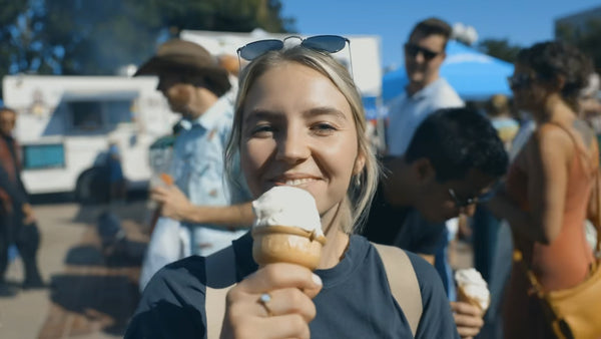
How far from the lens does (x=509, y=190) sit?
2.68 meters

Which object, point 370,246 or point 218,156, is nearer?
point 370,246

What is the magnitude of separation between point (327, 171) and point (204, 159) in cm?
158

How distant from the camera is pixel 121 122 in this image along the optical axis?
13656 millimetres

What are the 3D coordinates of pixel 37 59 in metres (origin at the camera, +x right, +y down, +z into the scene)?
(-17.73, -7.40, 31.47)

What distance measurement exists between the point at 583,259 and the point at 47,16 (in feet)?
119

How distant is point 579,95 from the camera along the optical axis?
107 inches

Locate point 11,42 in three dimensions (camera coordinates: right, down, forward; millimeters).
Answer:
(-19109, -8379, 30859)

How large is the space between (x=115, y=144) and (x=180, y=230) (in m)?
10.5

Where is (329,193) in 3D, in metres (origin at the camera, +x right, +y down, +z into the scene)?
(0.08, 0.07, 1.32)

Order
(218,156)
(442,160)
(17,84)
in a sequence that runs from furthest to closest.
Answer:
(17,84) > (218,156) > (442,160)

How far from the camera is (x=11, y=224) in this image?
19.8 ft

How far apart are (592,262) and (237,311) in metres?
2.23

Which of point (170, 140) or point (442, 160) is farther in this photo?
point (170, 140)

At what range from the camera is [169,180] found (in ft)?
9.16

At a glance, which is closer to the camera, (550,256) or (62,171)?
(550,256)

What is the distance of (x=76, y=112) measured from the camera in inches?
525

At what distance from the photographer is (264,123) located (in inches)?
49.6

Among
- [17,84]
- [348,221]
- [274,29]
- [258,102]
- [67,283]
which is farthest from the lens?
[274,29]

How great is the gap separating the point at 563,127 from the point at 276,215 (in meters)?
2.00

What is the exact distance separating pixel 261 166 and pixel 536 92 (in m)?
2.03

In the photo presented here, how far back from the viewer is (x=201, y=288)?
125cm

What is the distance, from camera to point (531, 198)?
238cm
